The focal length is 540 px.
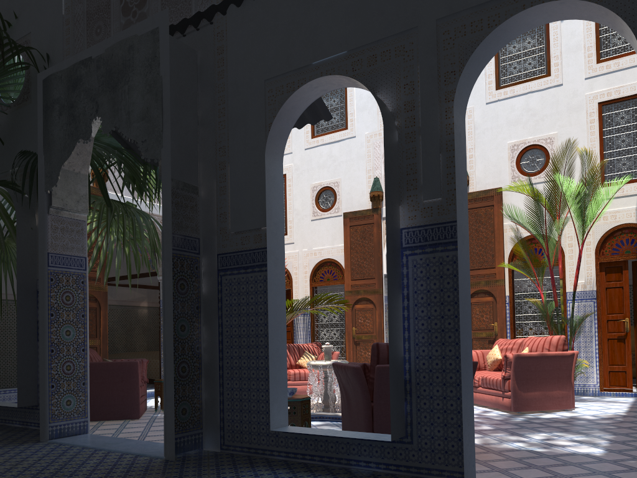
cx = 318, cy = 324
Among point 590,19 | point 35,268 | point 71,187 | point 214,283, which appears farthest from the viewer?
point 35,268

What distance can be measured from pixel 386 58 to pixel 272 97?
66 cm

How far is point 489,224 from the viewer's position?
677cm

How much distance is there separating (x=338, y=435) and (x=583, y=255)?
16.2ft

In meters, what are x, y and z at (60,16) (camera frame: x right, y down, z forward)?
(-1.85, -2.22, 3.92)

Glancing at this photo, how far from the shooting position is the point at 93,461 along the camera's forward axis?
9.37ft

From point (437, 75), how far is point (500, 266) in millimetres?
4192

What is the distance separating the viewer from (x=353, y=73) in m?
2.60

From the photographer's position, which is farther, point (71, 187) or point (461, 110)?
point (71, 187)

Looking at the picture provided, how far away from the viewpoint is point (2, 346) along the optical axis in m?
8.15

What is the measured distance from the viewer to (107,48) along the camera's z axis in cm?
317

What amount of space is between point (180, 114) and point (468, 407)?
2.21m

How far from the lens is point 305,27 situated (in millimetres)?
2751

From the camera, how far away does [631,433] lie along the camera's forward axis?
3.79m

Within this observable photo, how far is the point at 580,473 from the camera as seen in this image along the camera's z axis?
9.01 feet

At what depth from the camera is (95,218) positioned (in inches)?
209

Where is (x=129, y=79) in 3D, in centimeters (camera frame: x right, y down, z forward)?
(-106, -137, 305)

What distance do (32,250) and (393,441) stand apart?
3.11 meters

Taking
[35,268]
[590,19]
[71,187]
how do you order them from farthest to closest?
[35,268] > [71,187] > [590,19]

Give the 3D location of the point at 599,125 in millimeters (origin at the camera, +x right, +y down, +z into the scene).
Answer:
(3184, -2263, 6177)

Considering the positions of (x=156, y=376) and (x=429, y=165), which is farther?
(x=156, y=376)

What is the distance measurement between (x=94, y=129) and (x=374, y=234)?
459 cm

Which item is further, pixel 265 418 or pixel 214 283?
pixel 214 283
